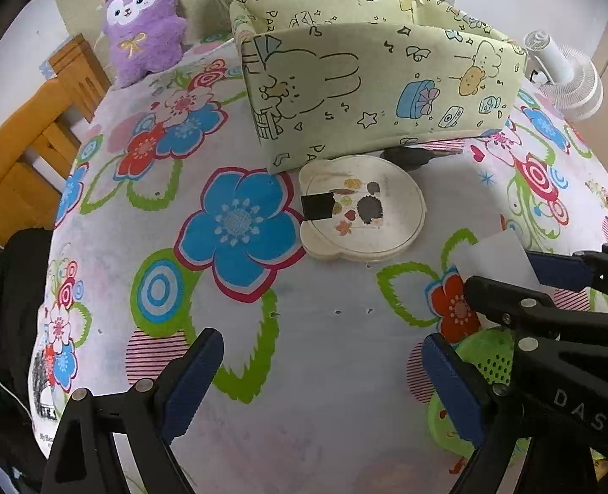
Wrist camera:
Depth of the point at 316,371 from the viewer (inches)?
4.7 inches.

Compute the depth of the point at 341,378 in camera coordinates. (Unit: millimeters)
117 millimeters.

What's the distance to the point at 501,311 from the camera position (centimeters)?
8.4 centimeters.

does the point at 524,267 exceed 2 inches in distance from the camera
Yes.

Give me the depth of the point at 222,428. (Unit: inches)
4.3 inches.

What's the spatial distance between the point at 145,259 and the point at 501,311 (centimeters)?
20.4 centimeters.

